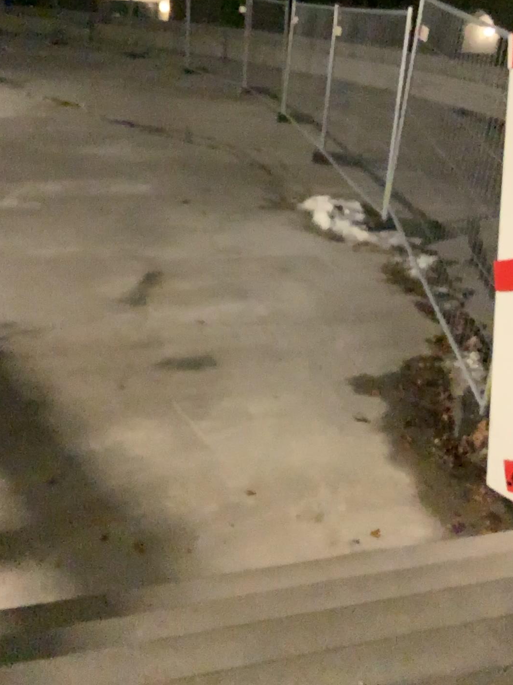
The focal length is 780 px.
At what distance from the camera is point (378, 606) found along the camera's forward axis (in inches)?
96.8

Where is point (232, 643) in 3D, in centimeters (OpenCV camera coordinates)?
(-7, 82, 220)

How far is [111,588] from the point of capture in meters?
2.94

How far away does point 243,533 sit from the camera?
343 centimetres

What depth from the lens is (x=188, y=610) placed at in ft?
8.35

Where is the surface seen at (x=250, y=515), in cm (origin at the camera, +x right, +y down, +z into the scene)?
(-3, 77, 355)

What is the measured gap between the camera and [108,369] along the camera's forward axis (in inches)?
182

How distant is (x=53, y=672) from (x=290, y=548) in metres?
1.36

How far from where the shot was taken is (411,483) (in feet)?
12.7

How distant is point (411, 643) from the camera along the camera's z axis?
2.09 meters

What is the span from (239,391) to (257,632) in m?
2.33

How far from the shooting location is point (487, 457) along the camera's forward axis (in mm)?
3730

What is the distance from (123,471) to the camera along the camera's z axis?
3771 millimetres

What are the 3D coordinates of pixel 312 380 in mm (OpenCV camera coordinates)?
(339, 229, 4763)
